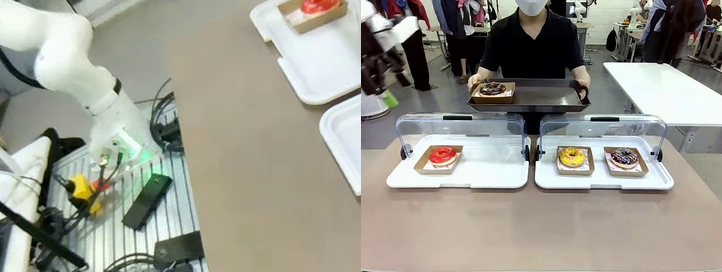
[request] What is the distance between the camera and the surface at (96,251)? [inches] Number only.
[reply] 37.1
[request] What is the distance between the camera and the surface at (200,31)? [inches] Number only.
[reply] 44.1
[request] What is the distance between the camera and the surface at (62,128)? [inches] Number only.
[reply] 123.1
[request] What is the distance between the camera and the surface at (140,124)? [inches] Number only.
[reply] 42.6
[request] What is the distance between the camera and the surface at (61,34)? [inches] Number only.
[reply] 35.9
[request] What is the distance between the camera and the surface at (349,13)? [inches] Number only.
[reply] 32.9
